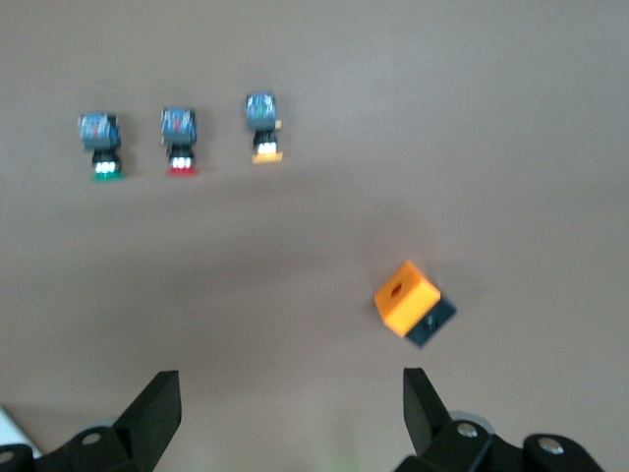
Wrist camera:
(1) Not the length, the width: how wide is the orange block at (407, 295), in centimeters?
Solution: 7.6 cm
